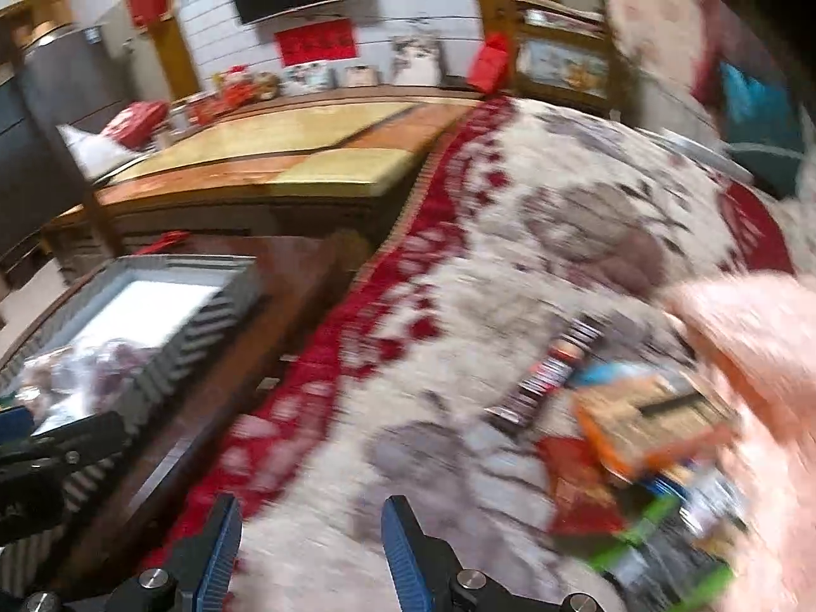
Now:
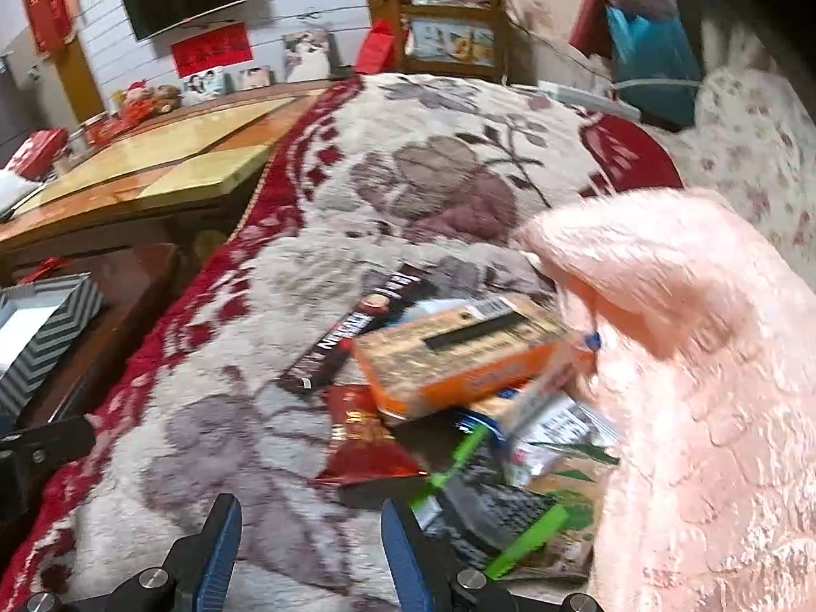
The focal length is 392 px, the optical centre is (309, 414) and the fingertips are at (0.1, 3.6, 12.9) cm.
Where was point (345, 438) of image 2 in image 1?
[574, 491]
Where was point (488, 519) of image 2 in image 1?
[683, 576]
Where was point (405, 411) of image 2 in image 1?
[629, 474]
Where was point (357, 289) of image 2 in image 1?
[544, 331]
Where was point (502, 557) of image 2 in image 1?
[681, 606]
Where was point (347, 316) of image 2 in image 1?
[542, 360]
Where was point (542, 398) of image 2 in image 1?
[703, 467]
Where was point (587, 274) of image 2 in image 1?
[741, 360]
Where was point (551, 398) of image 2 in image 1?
[707, 467]
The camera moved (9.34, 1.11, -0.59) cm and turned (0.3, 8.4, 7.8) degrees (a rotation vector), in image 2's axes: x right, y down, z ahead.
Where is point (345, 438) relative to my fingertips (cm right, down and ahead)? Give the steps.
In image 1: (574, 491)
Lens distortion: too large to triangulate
Estimated depth ≈ 17.9 cm
Right of the camera = (x − centre x) × depth ÷ focal length = (345 − 309) × 17.9 ÷ 392 = 1.6 cm
Down from the camera = (y − centre y) × depth ÷ focal length = (438 − 414) × 17.9 ÷ 392 = 1.1 cm
Offset = (right, down, depth) − fingertips = (1.6, 1.1, 17.9) − (0.1, 3.6, 12.9) = (1.5, -2.5, 5.0) cm
Would closing now pinch that exact spot? no
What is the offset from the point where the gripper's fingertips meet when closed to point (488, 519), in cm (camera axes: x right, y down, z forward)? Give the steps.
In image 1: (683, 576)
Lens distortion: too large to triangulate
Estimated depth ≈ 13.2 cm
Right of the camera ≈ 6.7 cm
Down from the camera ≈ 3.9 cm
Offset = (right, down, depth) − fingertips = (6.7, 3.9, 13.2) − (0.1, 3.6, 12.9) = (6.6, 0.3, 0.3) cm
Would closing now pinch that exact spot? no
